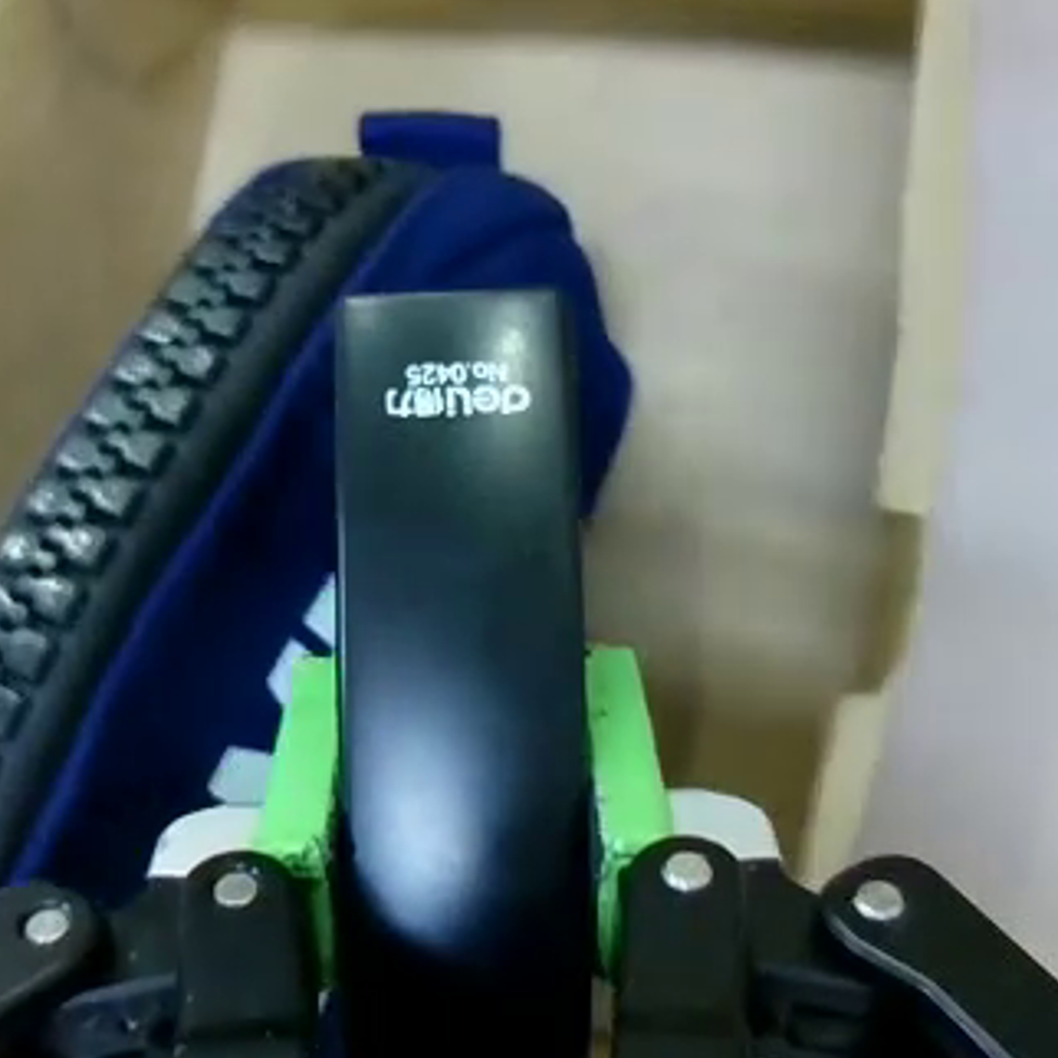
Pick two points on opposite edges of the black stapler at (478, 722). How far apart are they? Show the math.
Real size ≈ 2.5 cm
Edge pixels: (340, 722), (586, 722)
Size in the image = 586 − 340 = 246 px
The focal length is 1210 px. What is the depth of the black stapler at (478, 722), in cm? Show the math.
Distance from the camera = focal length × real size ÷ size in the image = 1210 × 2.5 ÷ 246 = 12.3 cm
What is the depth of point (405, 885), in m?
0.117
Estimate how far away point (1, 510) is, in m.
0.260
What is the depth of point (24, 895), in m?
0.104
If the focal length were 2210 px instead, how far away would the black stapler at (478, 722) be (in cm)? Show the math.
Distance from the camera = focal length × real size ÷ size in the image = 2210 × 2.5 ÷ 246 = 22.5 cm
